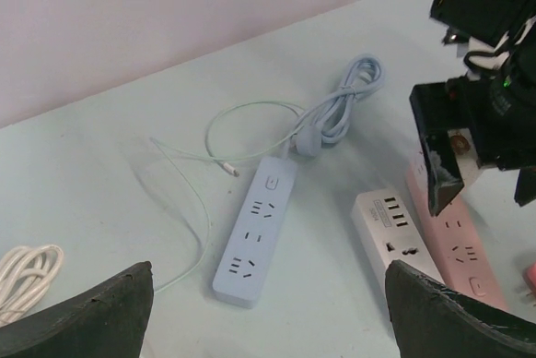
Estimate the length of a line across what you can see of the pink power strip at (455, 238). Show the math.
True span ≈ 5.3 cm
Edge pixels: (429, 250), (476, 230)
Span in pixels = √((476 − 429)² + (250 − 230)²) = 51 px
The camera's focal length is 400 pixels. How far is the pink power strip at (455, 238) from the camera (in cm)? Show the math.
Depth = focal length × true span / span in pixels = 400 × 5.3 / 51 = 41.6 cm
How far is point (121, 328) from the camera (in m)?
0.118
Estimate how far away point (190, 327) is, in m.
0.374
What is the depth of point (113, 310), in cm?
11.3
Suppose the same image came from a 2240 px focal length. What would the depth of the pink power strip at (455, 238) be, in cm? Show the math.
Depth = focal length × true span / span in pixels = 2240 × 5.3 / 51 = 232.8 cm
